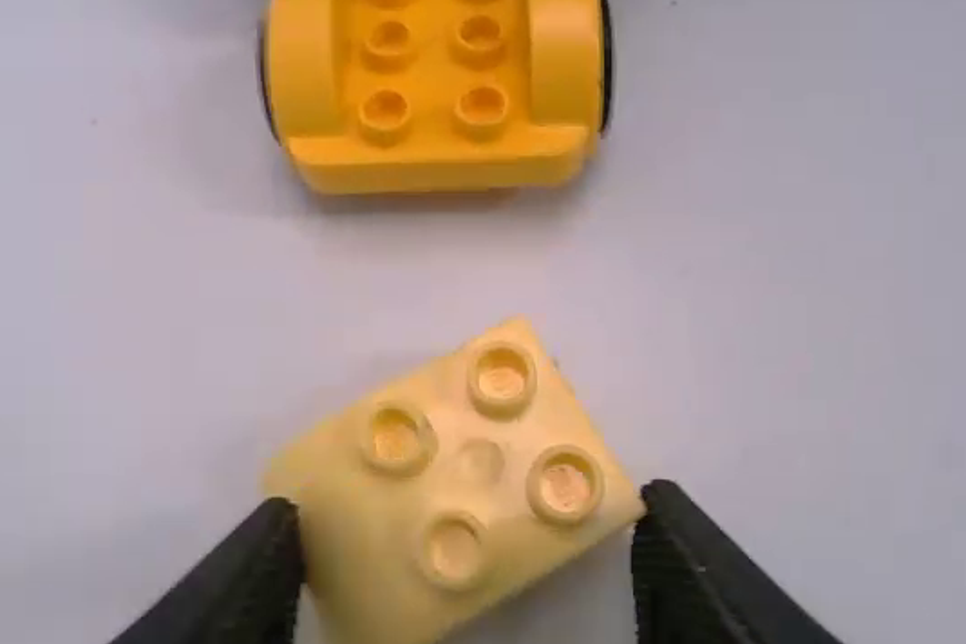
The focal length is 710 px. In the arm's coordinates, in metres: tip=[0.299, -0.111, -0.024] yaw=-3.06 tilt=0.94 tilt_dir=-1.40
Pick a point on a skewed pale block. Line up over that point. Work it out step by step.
Skewed pale block: pixel (476, 464)
Going straight down, the gripper lands at: (449, 532)
Gap right in the image ≈ 0.005 m
Gap up in the image ≈ 0.009 m
Image right, in the arm's axes = (cos(yaw), sin(yaw)) = (cos(-3.06), sin(-3.06)) = (-0.997, -0.082)
Image up, in the arm's axes = (-sin(yaw), cos(yaw)) = (0.082, -0.997)
Move = gap right × image right + gap up × image up = 0.005 × (-0.997, -0.082) + 0.009 × (0.082, -0.997) = (-0.004, -0.009) m
Target = tip + move = (0.299, -0.111) + (-0.004, -0.009) = (0.295, -0.120) m
Length of the move = √((-0.004)² + (-0.009)²) = 0.010 m
Already lined up (within 0.02 m)? 0.010 < 0.02, so yes
